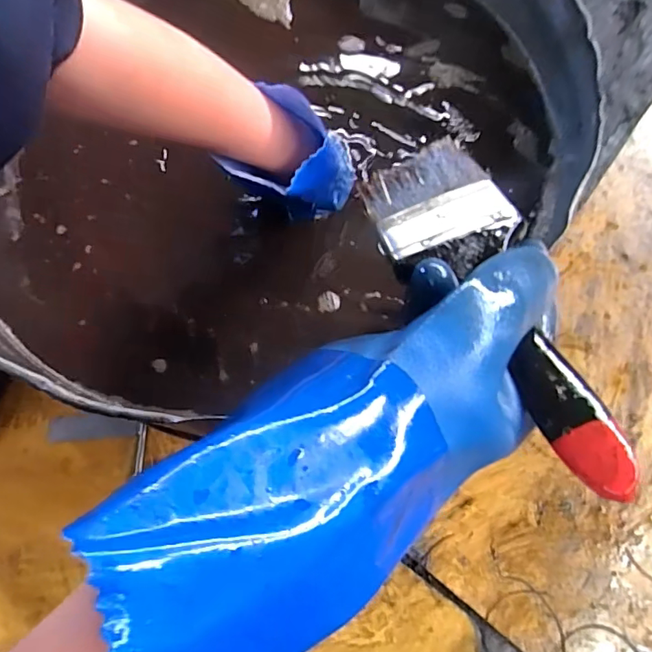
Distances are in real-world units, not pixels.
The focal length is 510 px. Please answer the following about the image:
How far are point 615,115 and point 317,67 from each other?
629 mm

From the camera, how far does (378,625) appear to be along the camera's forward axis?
640 mm

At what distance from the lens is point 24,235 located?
443 mm

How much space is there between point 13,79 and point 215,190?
0.25 metres

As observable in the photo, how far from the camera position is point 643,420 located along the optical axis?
73.1 cm

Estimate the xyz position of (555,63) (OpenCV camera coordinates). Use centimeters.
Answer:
(20.8, -23.8, 45.8)

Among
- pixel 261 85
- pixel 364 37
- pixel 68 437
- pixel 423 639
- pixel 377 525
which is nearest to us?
pixel 377 525

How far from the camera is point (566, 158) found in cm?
45.3

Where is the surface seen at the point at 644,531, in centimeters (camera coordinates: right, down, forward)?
(43.1, 27.9, 68.8)

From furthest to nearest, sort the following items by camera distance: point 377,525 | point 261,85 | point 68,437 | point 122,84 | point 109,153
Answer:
1. point 68,437
2. point 109,153
3. point 261,85
4. point 122,84
5. point 377,525

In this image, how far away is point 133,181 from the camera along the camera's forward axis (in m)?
0.46

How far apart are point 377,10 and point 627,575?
755mm

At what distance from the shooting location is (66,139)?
0.47 meters

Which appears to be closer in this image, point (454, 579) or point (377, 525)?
point (377, 525)

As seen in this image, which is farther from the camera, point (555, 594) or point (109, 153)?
point (555, 594)

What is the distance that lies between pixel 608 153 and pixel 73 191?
82.3 cm

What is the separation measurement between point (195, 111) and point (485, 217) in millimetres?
184

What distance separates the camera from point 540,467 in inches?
27.73

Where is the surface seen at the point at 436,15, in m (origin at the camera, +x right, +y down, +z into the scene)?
(0.112, -0.316, 0.514)

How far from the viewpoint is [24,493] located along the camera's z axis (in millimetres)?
691

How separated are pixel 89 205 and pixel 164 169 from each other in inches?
2.91

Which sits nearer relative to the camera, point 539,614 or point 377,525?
point 377,525

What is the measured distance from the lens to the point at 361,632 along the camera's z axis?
2.093 ft
